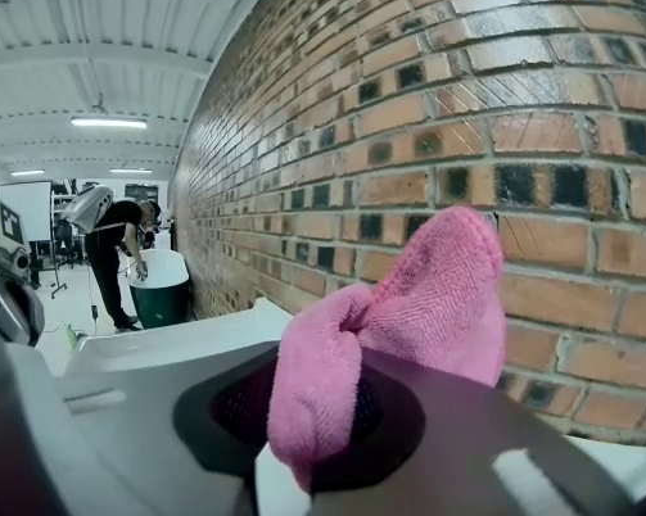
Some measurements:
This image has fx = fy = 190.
**Question:** Quick check: how far is pixel (215, 203) from the green tub @ (163, 292) in centimetres? Tell me briefly.
**Answer:** Approximately 113.3cm.

**Question:** Quick check: how far is pixel (256, 259) from pixel (324, 127) in centimetres? Tell me briefly.
**Answer:** Approximately 44.3cm.

**Question:** Quick check: how far is pixel (233, 322) from pixel (171, 301) in centimetres? Tell me briefly.
**Answer:** Approximately 157.3cm.

**Question:** Quick check: how far is pixel (285, 299) from pixel (403, 199) in centimetres? Tell me briefly.
**Answer:** Approximately 37.9cm.

**Question:** Does pixel (233, 322) fall at a range of less than 60cm from the camera?
**Answer:** yes

**Question:** Of pixel (403, 199) and pixel (171, 301), which lies nearer to the camera? Tell me briefly.
**Answer:** Pixel (403, 199) is closer.

**Question:** What depth would a depth sensor at the camera report for the green tub @ (163, 292) in centimetres? Tell me briefly.
**Answer:** Close to 140.7cm.

**Question:** Which of pixel (324, 127) and pixel (256, 259) is at the greater distance from the camera? Tell me briefly.
**Answer:** Pixel (256, 259) is further.

